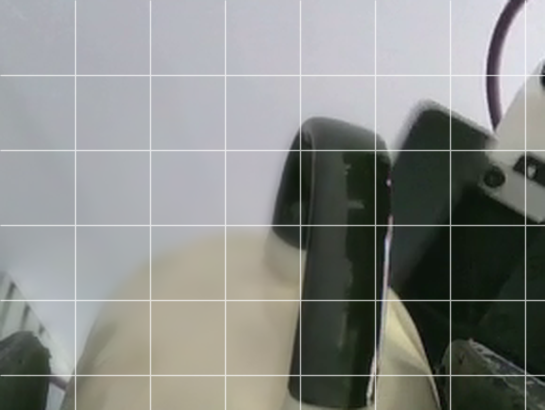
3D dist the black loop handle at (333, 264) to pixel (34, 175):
25.9 in
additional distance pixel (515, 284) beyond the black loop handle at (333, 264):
3.5 in
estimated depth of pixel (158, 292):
5.5 in
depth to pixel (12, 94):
26.7 in
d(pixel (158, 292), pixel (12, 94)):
23.4 in
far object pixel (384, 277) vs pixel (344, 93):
pixel (344, 93)
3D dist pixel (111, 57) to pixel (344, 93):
8.8 in
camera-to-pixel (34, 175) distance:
28.2 in
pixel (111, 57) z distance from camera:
26.7 in
